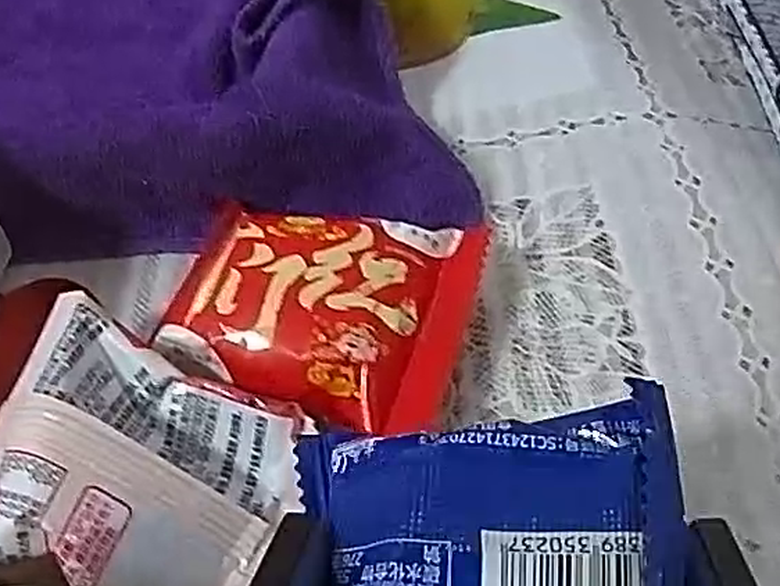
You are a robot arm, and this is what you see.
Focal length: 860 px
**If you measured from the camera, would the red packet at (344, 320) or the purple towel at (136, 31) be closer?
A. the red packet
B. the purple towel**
A

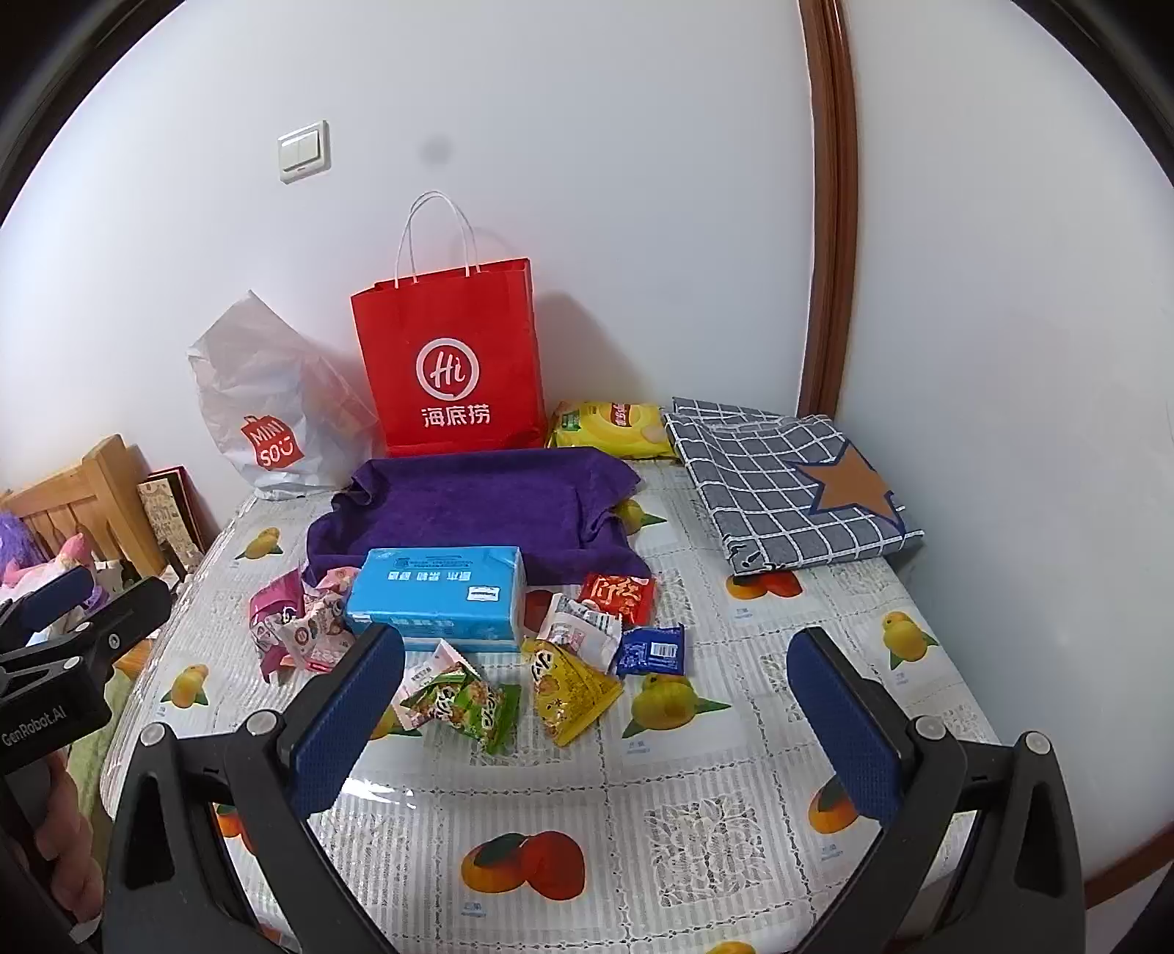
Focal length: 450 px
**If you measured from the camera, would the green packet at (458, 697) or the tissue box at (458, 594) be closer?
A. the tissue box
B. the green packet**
B

